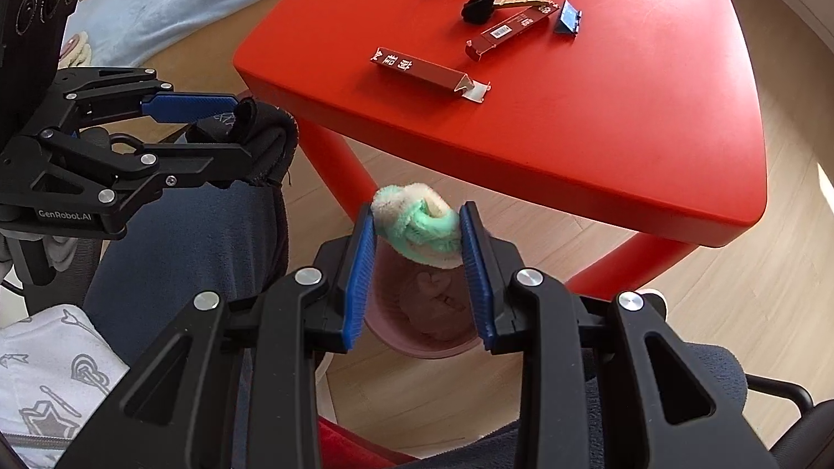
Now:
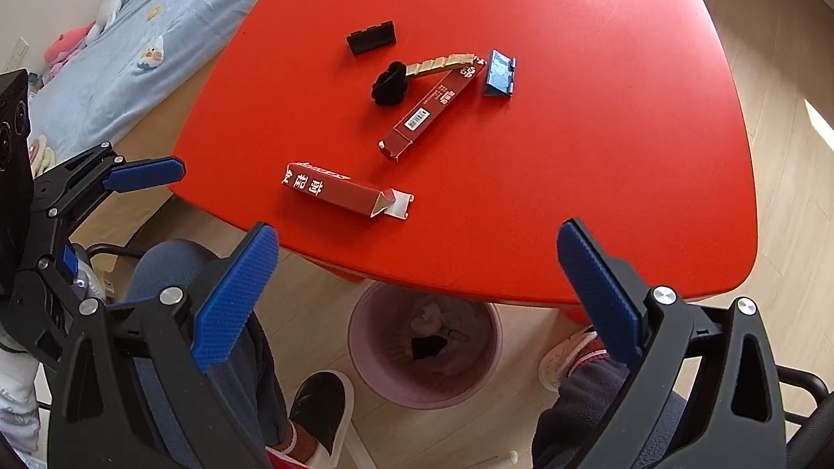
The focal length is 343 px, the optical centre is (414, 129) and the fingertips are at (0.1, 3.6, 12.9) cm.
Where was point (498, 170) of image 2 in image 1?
[561, 83]
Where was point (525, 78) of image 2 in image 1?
[586, 29]
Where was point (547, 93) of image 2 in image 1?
[603, 43]
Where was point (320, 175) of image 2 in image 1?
[409, 57]
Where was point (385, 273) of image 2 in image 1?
[456, 143]
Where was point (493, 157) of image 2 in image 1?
[558, 73]
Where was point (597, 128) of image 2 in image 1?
[641, 75]
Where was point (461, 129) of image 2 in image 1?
[533, 50]
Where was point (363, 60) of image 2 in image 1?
out of view
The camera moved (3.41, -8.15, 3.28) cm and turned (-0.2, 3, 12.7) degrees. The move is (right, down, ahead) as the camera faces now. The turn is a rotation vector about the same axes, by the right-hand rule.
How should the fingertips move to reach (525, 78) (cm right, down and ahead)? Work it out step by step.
Same point in image 1: (586, 29)
Lens distortion: too large to triangulate
Depth ≈ 23.5 cm
Right of the camera ≈ 7.9 cm
Down from the camera ≈ -3.6 cm
From the fingertips = (right, down, depth) − fingertips = (7.9, -3.6, 23.5) − (0.1, 3.6, 12.9) = (7.8, -7.2, 10.6) cm
Would closing now pinch that exact spot? no
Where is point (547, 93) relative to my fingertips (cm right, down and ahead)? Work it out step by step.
Same point in image 1: (603, 43)
Lens distortion: too large to triangulate
Depth ≈ 22.4 cm
Right of the camera ≈ 9.2 cm
Down from the camera ≈ -2.4 cm
From the fingertips = (right, down, depth) − fingertips = (9.2, -2.4, 22.4) − (0.1, 3.6, 12.9) = (9.1, -6.0, 9.5) cm
Would closing now pinch that exact spot? no
